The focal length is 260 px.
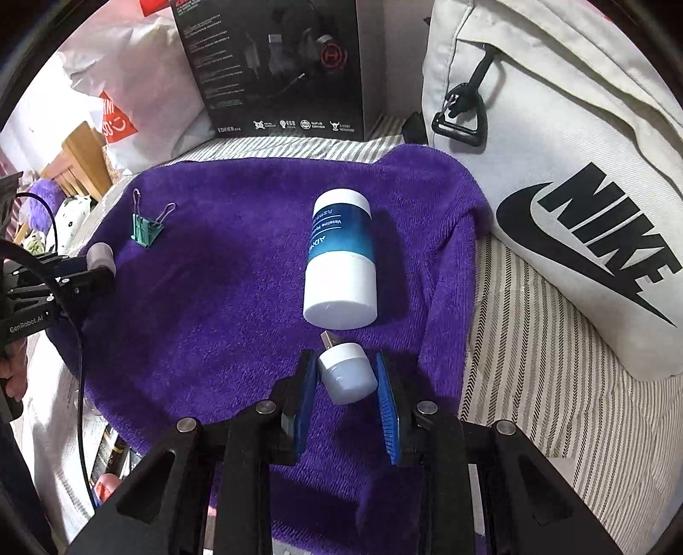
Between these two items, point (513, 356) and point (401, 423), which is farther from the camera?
point (513, 356)

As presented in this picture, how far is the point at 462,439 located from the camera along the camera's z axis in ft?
0.201

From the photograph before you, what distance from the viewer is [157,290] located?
0.167 metres

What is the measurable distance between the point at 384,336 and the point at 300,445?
80 millimetres

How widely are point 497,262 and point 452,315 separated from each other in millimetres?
81

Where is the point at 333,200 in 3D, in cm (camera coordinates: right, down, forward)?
(-0.8, -5.2, 14.4)

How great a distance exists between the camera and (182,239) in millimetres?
189

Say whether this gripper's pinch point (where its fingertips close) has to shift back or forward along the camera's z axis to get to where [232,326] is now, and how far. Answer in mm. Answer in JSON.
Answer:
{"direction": "forward", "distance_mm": 19}

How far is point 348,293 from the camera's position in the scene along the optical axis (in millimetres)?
114

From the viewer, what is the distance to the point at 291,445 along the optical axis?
0.066 metres

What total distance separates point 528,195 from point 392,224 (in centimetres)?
8.9

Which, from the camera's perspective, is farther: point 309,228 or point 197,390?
point 309,228

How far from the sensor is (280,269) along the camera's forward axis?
165 millimetres

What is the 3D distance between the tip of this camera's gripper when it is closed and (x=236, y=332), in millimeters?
70

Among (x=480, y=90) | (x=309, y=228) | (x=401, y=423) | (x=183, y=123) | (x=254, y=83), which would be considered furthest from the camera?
(x=183, y=123)

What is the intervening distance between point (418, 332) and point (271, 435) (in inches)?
3.67

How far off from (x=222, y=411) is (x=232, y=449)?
0.080m

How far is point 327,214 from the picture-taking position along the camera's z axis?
0.139 metres

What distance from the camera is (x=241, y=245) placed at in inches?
7.00

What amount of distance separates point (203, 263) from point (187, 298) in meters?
0.029

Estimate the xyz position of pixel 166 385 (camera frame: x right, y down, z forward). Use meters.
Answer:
(-0.115, 0.061, 0.131)

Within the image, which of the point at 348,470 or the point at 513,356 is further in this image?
the point at 513,356

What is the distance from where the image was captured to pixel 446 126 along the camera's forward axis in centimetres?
12.4

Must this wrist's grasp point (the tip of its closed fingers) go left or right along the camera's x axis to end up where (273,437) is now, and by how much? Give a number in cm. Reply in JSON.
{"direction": "left", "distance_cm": 2.3}

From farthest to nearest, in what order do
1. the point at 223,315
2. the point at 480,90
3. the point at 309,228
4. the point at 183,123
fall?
1. the point at 183,123
2. the point at 309,228
3. the point at 223,315
4. the point at 480,90

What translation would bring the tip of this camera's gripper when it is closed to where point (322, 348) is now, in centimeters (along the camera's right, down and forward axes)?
(-1.4, -0.6, 0.8)

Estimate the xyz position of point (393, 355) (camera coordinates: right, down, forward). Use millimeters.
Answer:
(24, 34, 132)
